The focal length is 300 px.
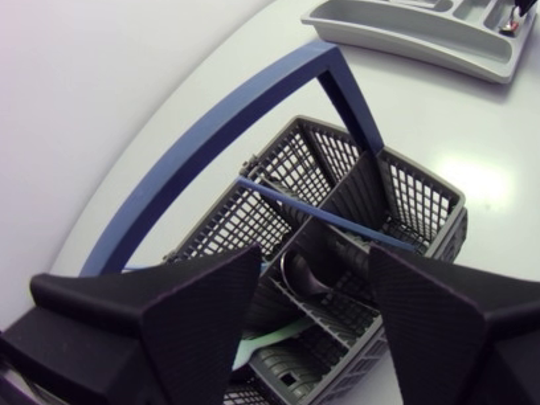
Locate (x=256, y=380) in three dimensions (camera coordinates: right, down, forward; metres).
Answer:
(-0.019, 0.172, 0.254)

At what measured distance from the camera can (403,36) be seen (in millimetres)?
328

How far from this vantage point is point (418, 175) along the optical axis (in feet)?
0.562

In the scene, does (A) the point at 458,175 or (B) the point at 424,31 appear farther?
(B) the point at 424,31

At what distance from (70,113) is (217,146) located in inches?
23.43

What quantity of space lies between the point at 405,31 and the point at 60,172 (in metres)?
0.735

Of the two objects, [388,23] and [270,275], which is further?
[388,23]

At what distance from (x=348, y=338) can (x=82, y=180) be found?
0.650 metres

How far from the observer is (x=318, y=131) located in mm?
228

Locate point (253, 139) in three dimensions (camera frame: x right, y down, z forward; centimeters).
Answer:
(-2.5, -9.1, 42.9)

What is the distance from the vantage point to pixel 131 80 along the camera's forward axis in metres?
0.581

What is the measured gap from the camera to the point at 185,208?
42.8 cm

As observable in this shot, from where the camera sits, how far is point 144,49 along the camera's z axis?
22.39 inches

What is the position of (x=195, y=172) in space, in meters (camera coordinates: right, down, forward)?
(-0.028, -0.011, 0.110)

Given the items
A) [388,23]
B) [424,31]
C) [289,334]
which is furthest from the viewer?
[388,23]

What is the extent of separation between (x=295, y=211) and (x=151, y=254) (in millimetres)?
285

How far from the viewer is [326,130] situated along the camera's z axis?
0.222 meters

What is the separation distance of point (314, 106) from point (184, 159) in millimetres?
337

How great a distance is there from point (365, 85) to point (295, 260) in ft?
0.993

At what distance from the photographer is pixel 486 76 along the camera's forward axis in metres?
0.268

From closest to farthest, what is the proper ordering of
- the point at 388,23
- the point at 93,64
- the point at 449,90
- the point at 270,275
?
the point at 270,275 → the point at 449,90 → the point at 388,23 → the point at 93,64

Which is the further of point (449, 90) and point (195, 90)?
point (195, 90)

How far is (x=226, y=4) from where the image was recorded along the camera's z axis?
0.643 m
